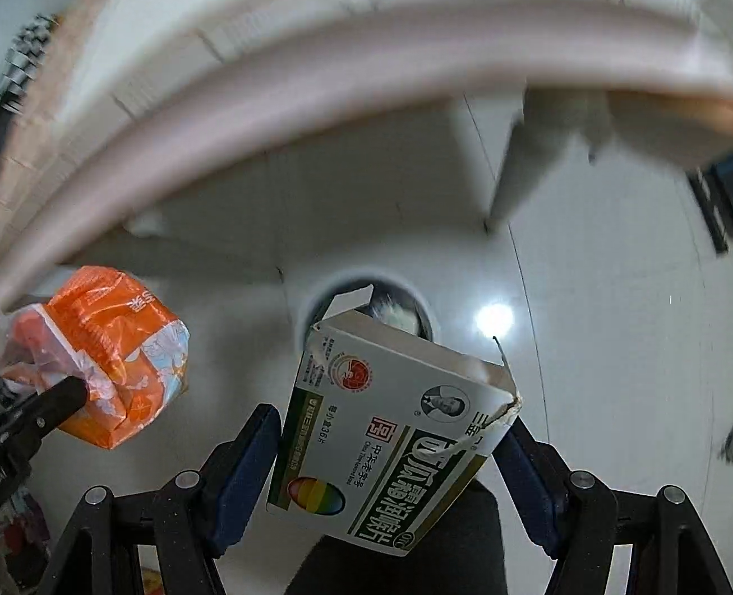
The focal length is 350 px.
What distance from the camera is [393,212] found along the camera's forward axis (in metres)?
0.797

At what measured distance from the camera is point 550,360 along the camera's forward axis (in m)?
0.697

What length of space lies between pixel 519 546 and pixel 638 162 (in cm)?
109.2

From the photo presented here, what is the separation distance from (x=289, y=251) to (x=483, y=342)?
51.5cm

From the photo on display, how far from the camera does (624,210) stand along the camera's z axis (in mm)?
678

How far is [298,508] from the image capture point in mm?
111

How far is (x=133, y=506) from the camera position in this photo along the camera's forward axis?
6.3 centimetres

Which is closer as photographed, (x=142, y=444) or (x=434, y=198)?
(x=434, y=198)

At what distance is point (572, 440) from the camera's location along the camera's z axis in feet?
2.191

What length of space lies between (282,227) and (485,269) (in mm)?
508

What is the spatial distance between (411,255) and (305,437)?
703 mm

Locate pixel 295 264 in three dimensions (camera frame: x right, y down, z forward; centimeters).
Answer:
(-17.5, -8.2, 84.3)

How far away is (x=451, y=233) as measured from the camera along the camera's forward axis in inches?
30.13

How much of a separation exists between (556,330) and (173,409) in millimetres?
1081

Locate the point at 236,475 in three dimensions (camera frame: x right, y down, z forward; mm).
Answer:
(-35, 46, 77)

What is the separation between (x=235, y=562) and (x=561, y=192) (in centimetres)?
144.1

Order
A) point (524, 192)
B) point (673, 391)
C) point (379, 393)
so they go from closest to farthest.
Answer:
1. point (379, 393)
2. point (524, 192)
3. point (673, 391)

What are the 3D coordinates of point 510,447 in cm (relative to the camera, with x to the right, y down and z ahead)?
(4.3, 4.5, 9.1)

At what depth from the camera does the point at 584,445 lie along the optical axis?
0.660 metres

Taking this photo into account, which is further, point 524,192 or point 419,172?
point 419,172

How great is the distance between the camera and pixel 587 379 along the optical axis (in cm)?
67.3

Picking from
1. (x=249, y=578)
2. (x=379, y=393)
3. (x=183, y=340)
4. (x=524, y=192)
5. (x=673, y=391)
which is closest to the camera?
(x=379, y=393)
